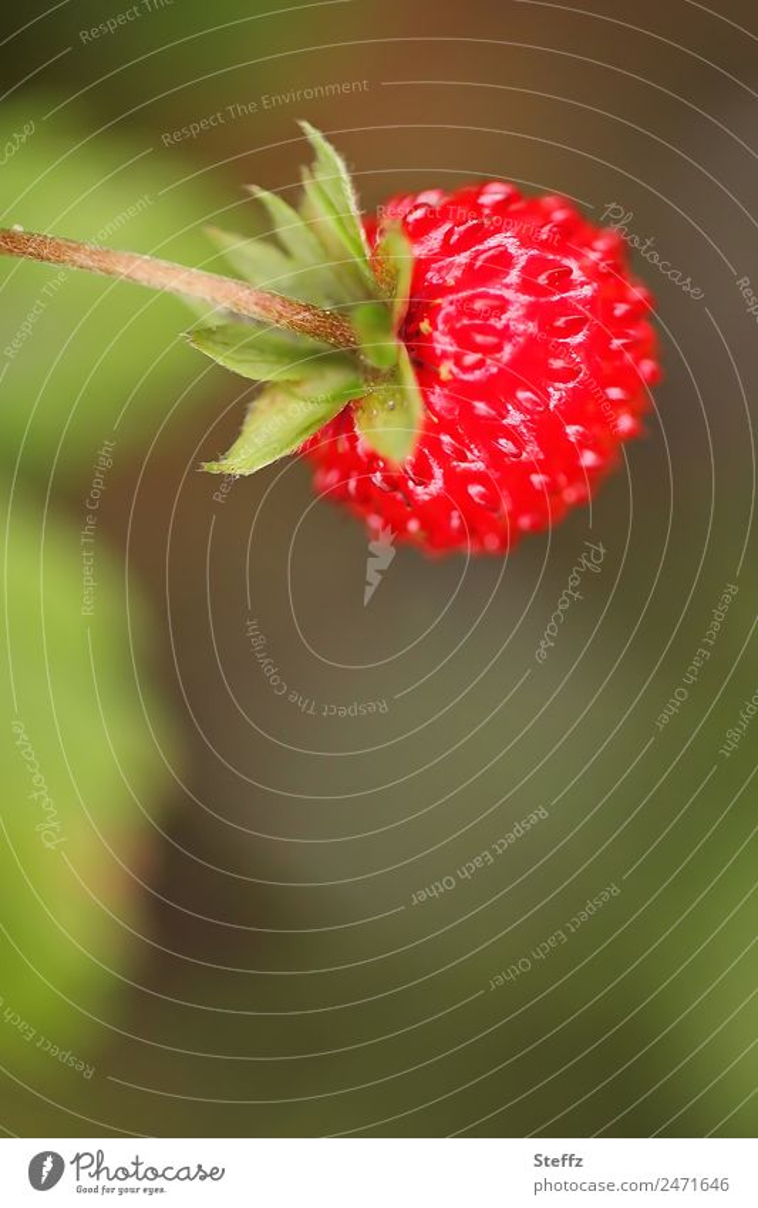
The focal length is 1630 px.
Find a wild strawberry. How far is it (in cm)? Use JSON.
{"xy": [502, 370], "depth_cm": 5.8}
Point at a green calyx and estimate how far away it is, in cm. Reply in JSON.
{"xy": [315, 362], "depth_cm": 5.5}
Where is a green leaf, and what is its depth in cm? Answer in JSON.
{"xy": [336, 207], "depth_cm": 5.6}
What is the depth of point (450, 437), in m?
0.06
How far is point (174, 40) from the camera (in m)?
0.09
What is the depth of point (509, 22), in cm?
8.5
